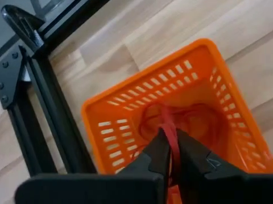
the surface at 15,146 camera depth (meters): 0.269
depth to the surface at 86,137 (meters): 0.221
the surface at 126,162 depth value (meters): 0.165
measured depth of the surface at 199,102 (meters): 0.166
the surface at 177,60 depth (meters): 0.127
distance from the surface at 139,131 to the surface at 177,60 (meters): 0.088
sensor-to-surface at 221,131 distance (meters): 0.157
